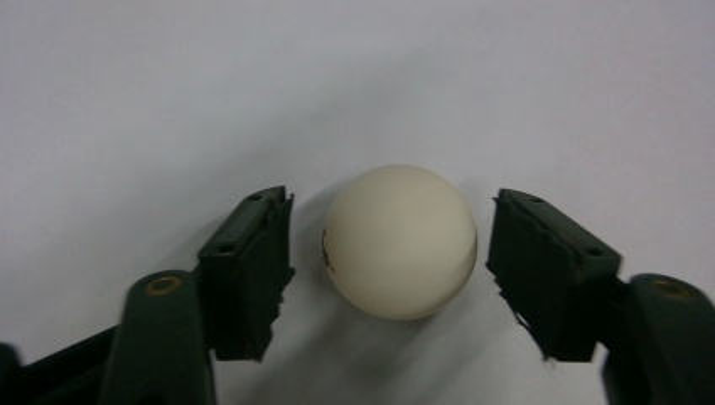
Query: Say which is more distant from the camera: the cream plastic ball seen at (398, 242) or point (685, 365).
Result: The cream plastic ball seen at (398, 242) is the more distant one.
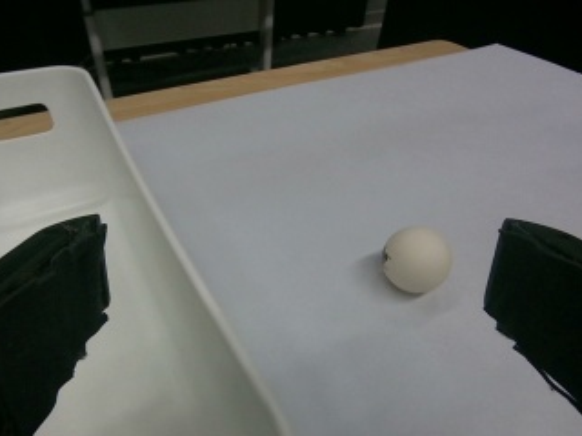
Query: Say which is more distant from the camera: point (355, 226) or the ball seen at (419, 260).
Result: Point (355, 226) is the more distant one.
